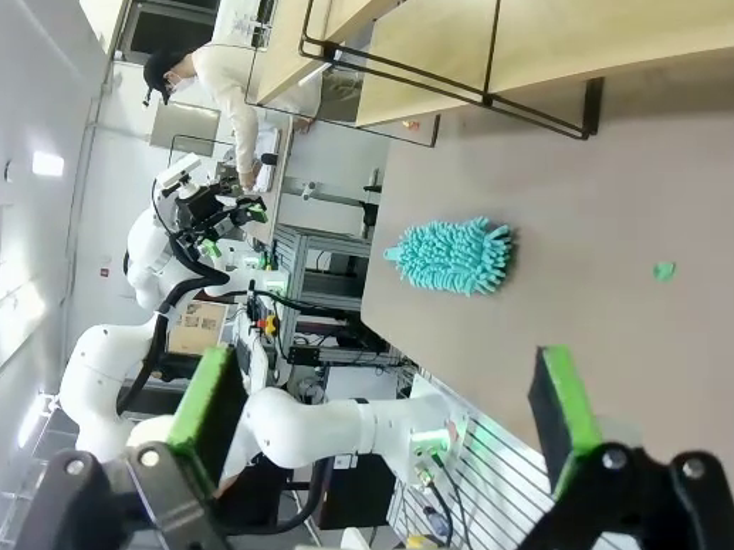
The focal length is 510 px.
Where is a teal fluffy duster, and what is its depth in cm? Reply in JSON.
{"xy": [459, 257], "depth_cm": 73.0}
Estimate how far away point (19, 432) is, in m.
2.86
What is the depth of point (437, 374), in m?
0.82
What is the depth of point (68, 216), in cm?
369.2
